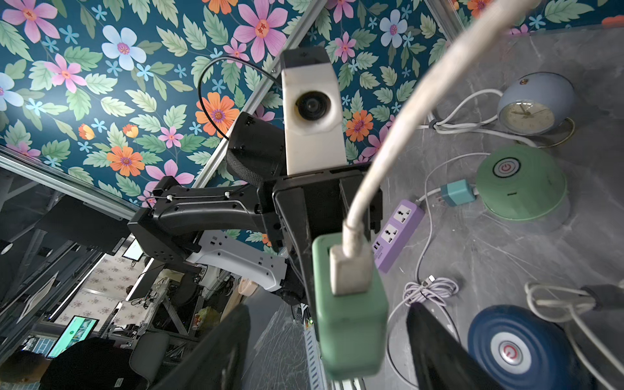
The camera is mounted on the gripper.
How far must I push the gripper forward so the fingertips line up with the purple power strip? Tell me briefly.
0.332 meters more.
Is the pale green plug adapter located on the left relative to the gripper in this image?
No.
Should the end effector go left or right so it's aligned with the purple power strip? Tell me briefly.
Right, as far as I can tell.
